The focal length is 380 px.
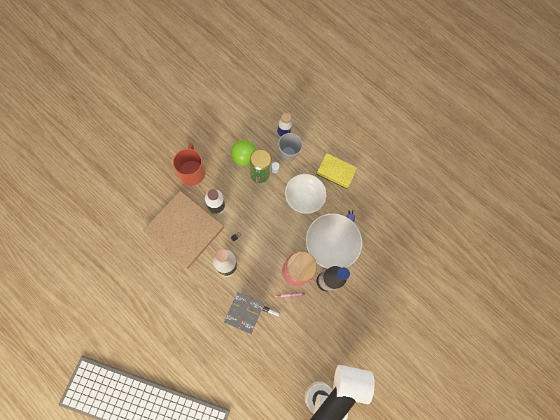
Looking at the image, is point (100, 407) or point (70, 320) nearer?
point (100, 407)

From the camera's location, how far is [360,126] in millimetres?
1304

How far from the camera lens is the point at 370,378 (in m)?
0.760

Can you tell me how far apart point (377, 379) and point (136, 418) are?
670mm

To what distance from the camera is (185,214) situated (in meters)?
1.150

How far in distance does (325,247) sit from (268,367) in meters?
0.389

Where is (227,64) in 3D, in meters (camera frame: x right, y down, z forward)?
(-0.183, -0.510, 1.330)

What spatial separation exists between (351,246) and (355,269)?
0.072 metres

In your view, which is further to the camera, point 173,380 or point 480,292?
point 480,292

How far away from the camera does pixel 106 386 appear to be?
40.18 inches

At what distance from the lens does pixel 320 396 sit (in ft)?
2.969

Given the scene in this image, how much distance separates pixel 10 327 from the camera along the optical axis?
1.054 metres

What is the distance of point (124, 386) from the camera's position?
1.021 meters

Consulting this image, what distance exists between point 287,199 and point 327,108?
373 mm

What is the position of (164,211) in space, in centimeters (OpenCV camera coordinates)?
(-34.9, 0.5, 114.7)

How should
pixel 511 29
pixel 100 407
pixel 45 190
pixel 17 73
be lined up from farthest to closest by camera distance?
pixel 511 29 → pixel 17 73 → pixel 45 190 → pixel 100 407

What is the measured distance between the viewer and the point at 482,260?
3.962 feet
